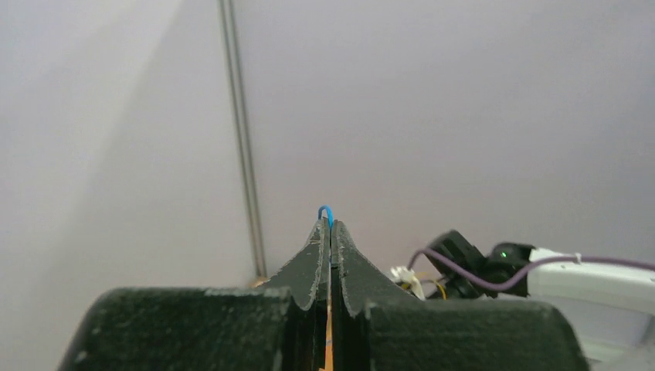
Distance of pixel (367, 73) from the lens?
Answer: 76.2 centimeters
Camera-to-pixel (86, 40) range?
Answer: 51.4 centimeters
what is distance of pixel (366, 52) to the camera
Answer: 74.6 centimeters
